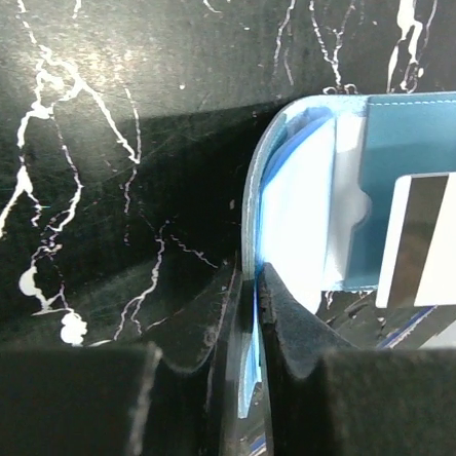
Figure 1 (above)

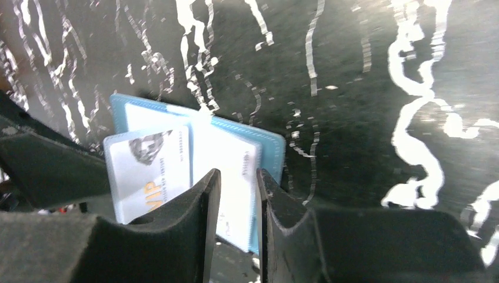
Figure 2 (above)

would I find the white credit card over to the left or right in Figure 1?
right
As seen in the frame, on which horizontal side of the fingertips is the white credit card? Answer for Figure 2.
left
